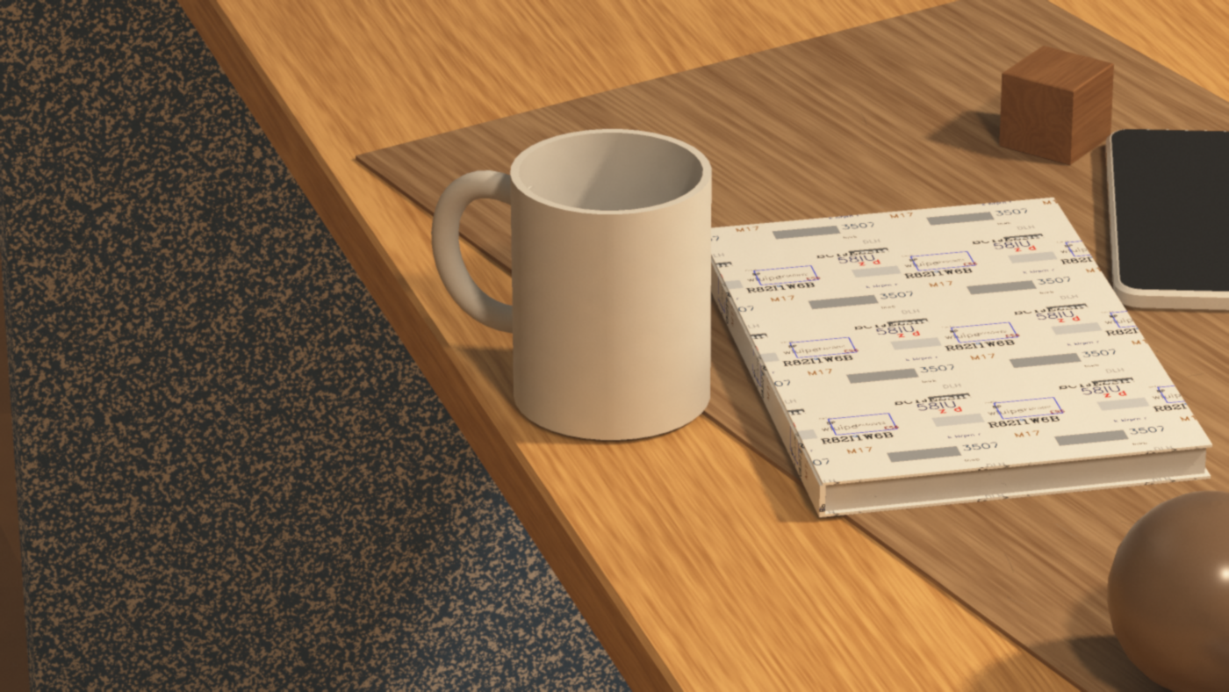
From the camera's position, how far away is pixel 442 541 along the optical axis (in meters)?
2.805

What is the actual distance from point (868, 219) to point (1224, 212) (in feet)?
0.453

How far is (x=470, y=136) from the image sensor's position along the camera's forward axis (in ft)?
6.517

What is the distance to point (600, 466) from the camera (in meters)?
1.743

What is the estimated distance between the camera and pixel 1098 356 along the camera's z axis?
70.21 inches

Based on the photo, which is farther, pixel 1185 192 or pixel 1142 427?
pixel 1185 192

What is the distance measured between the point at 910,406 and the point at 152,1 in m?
0.942

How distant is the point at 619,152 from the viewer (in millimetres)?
1780

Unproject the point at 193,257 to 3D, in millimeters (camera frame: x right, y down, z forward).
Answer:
(-227, -48, 2676)

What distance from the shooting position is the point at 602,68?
2.051 metres

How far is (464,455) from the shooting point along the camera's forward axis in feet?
9.139

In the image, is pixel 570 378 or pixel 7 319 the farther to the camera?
pixel 7 319

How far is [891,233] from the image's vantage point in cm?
187.5

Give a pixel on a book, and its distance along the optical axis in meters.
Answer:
(948,358), 1.783 meters

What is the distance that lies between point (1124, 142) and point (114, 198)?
0.831 m

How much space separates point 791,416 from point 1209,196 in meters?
0.253

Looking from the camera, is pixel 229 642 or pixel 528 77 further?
pixel 229 642

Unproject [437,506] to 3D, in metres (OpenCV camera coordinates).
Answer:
(-0.100, 0.090, 2.794)

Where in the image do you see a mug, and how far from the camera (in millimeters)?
[598, 279], 1728 millimeters
